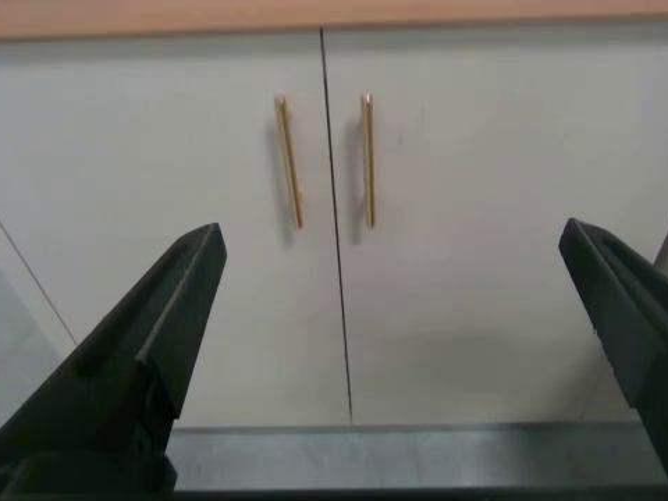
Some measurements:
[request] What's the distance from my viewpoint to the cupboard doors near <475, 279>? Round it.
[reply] 0.57 m
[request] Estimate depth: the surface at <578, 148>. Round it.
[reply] 0.46 m
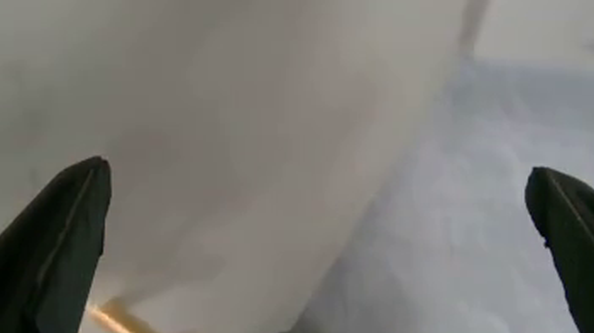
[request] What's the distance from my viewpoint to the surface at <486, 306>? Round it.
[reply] 0.72 m
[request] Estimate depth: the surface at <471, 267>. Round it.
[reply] 0.74 m
